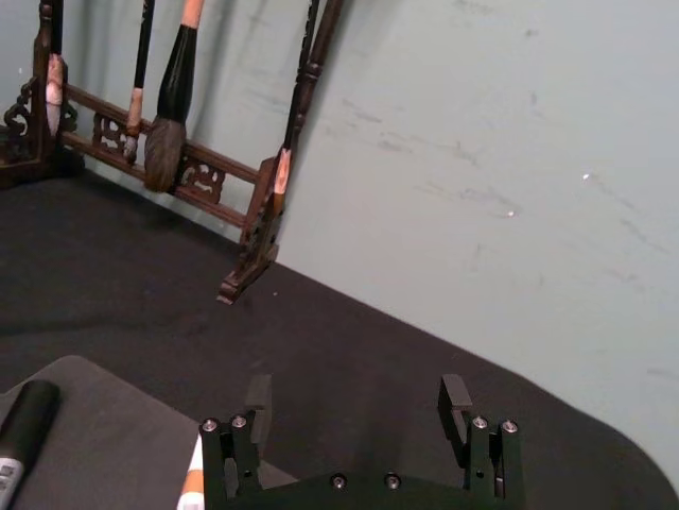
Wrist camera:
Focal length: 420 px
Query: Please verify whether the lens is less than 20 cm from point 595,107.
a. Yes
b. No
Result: b.
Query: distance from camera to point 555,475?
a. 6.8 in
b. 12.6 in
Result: b.
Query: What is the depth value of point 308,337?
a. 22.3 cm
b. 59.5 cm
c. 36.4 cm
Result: c.
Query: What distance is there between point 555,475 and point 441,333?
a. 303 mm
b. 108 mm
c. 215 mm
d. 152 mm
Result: d.
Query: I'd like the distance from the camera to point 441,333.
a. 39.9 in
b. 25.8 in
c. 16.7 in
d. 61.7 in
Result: c.
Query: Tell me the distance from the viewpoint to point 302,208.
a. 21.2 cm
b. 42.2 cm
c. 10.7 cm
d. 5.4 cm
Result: b.
